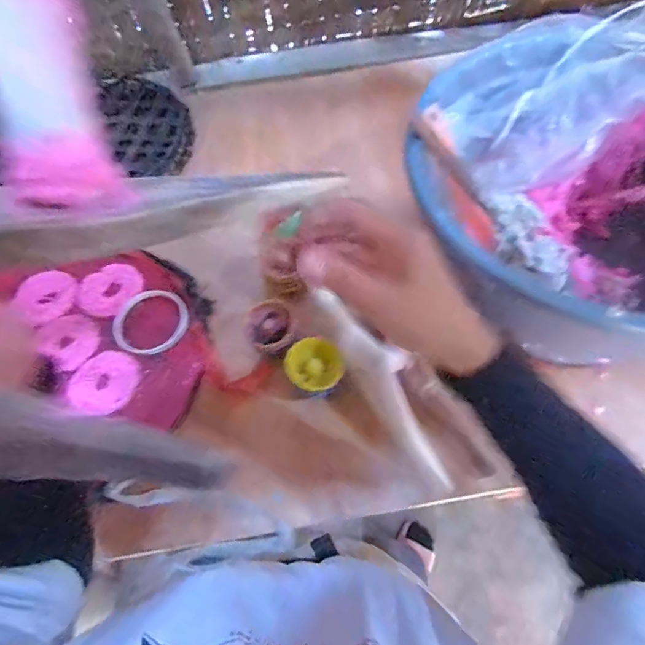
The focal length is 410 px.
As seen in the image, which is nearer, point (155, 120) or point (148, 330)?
point (148, 330)

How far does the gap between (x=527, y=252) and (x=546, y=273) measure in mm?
35

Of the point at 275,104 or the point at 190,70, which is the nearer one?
the point at 275,104

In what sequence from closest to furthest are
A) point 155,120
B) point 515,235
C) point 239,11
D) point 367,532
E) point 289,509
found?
1. point 289,509
2. point 515,235
3. point 155,120
4. point 239,11
5. point 367,532

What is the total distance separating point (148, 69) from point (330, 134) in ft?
1.523

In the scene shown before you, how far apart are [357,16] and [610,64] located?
1.835 ft

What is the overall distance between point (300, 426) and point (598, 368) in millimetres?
347

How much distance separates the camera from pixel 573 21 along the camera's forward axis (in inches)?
19.61

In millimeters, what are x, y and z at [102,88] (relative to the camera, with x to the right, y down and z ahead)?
(-369, -393, 686)

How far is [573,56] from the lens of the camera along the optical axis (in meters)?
0.491

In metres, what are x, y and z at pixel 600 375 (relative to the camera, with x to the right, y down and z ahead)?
(0.319, 0.060, 0.469)

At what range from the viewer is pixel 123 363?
50.2 cm

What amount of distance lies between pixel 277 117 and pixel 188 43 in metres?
0.330

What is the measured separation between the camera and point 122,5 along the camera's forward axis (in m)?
0.786

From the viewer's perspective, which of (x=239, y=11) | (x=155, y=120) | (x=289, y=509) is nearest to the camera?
(x=289, y=509)

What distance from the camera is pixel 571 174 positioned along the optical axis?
51.8cm

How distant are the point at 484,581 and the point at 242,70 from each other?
1.388 meters

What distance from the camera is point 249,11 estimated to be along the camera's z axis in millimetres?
832

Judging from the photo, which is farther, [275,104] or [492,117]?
[275,104]

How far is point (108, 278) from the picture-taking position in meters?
0.558

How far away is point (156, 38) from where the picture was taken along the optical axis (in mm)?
821

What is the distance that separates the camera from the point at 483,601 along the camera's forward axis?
1.062m

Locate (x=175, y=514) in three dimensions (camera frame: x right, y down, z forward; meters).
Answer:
(-0.158, 0.206, 0.439)
